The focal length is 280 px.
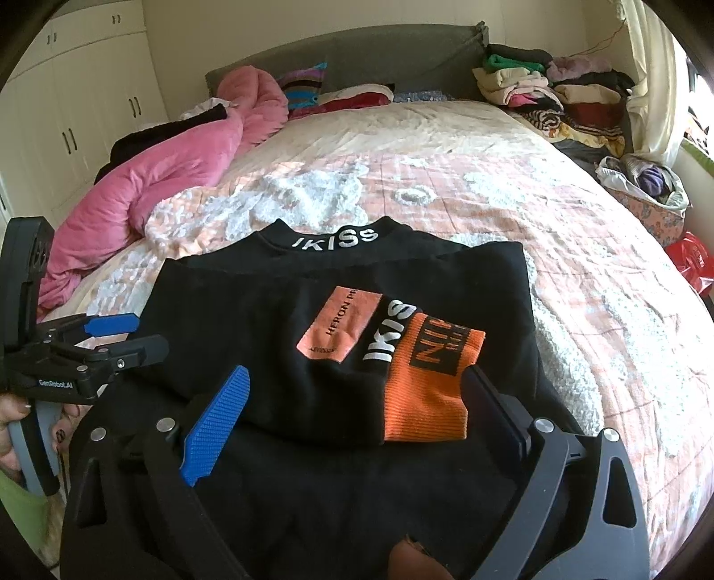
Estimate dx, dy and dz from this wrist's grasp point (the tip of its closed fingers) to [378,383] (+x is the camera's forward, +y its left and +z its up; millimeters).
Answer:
(21, -12, -15)

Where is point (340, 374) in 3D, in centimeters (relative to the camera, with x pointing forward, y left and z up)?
(16.0, 0.9, -4.9)

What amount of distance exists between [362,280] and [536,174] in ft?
1.421

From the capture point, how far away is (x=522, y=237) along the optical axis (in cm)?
26.0

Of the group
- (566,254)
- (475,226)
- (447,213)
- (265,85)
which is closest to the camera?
(566,254)

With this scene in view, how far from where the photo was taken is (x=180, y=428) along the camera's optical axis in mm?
66

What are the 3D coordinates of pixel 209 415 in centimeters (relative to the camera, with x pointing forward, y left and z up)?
(7.4, 4.8, -4.0)

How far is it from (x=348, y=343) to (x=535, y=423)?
0.135 m

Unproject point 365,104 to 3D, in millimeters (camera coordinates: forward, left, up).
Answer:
(1288, -60, 1066)

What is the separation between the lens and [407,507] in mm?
107

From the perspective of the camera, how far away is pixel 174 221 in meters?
0.475

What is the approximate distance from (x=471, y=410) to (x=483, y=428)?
0.011 meters

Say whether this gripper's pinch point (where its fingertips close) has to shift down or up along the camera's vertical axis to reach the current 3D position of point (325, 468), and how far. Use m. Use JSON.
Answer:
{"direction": "down", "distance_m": 0.062}

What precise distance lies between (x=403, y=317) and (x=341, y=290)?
0.200 feet

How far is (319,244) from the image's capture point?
0.930 feet

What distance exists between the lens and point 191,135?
22.79 inches

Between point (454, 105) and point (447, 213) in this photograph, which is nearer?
point (447, 213)

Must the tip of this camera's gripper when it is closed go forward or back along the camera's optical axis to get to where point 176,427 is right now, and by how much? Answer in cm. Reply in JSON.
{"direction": "back", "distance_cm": 6.4}

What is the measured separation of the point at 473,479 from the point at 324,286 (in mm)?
183

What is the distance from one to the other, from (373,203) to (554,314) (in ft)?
0.882

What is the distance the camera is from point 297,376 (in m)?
0.165

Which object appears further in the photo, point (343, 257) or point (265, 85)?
point (265, 85)

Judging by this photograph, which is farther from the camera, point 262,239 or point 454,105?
point 454,105

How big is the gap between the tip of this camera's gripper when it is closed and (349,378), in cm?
3.1

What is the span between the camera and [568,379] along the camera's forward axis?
0.452 feet

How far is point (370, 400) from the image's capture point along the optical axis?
0.143 metres

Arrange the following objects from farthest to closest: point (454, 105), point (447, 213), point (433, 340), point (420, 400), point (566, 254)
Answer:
point (454, 105)
point (447, 213)
point (566, 254)
point (433, 340)
point (420, 400)
